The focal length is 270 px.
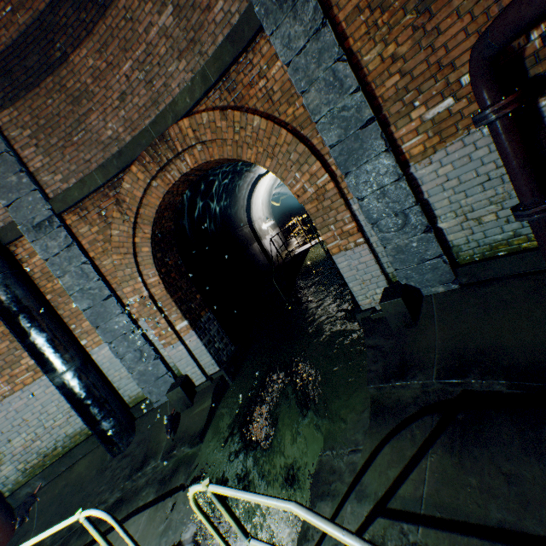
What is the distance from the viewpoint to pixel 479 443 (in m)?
2.27

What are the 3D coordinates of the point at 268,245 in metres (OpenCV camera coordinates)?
(-0.24, -1.45, 14.25)

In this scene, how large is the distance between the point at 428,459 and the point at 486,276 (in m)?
2.30

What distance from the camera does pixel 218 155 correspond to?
15.1 feet

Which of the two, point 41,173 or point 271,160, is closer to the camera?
point 271,160

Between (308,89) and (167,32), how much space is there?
2536 millimetres

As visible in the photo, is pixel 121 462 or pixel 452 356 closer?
pixel 452 356

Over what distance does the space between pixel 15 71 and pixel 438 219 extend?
738cm

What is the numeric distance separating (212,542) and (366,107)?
17.0ft

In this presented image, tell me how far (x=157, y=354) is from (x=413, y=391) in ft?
15.3

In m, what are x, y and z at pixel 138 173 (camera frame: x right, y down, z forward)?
(-2.41, -1.78, 4.89)

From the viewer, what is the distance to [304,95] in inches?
139

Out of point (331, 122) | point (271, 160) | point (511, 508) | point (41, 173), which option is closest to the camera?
point (511, 508)

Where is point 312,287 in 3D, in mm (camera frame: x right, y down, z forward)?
(1412, 531, 9719)

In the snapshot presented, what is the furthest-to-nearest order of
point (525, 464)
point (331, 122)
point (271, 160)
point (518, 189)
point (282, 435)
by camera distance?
point (271, 160) → point (282, 435) → point (331, 122) → point (518, 189) → point (525, 464)

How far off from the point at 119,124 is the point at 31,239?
268 cm

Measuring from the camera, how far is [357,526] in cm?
221

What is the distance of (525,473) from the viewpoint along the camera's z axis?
194 centimetres

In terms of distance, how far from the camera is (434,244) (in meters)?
3.50

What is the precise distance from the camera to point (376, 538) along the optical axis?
207 centimetres

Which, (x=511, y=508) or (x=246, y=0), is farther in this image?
(x=246, y=0)

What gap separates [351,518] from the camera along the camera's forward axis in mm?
2289

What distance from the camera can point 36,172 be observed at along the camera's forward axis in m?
5.11
